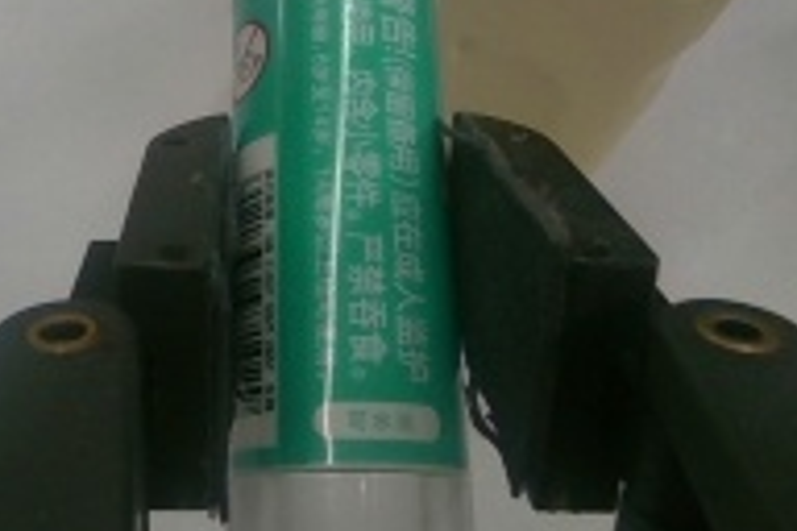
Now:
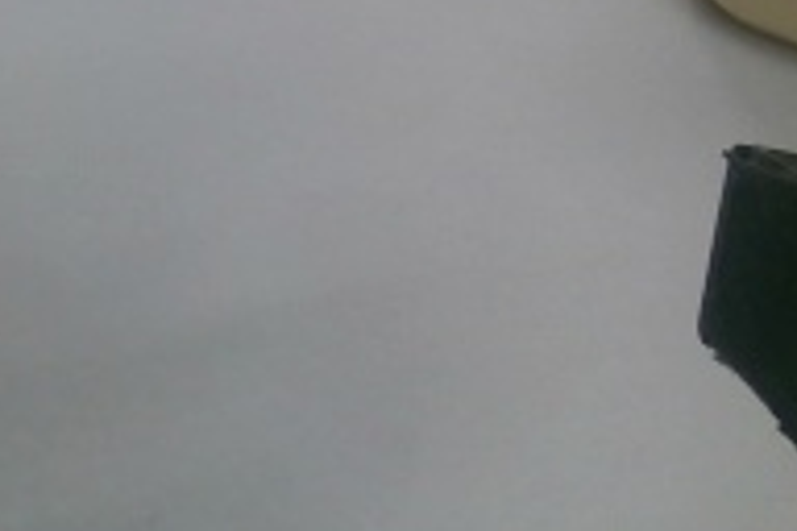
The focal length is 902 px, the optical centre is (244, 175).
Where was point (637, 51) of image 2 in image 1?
hidden
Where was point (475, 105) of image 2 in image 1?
hidden
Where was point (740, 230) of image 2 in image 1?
on the gripper
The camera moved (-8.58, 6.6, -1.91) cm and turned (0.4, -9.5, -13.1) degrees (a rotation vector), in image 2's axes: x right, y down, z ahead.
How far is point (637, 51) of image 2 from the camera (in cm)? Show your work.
In image 1: hidden, so can't triangulate
Depth by eye ~ 24.1 cm
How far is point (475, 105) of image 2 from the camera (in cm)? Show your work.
In image 1: hidden, so can't triangulate
Depth by eye ~ 21.9 cm
